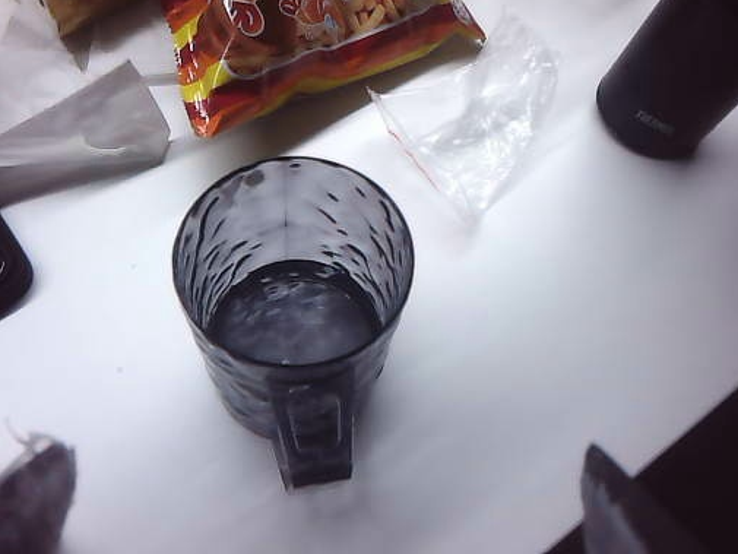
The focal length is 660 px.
> Which way should the wrist camera pan, right or left, to push the thermos at pixel x=693, y=57 out of the image soonest?
left
> Does moving the thermos at pixel x=693, y=57 a short way to the right in the image take it farther from the cup at pixel x=293, y=277?
yes
> Which of the thermos at pixel x=693, y=57 or the cup at pixel x=293, y=277 sits with a smaller gap to the image's upper border?
the thermos
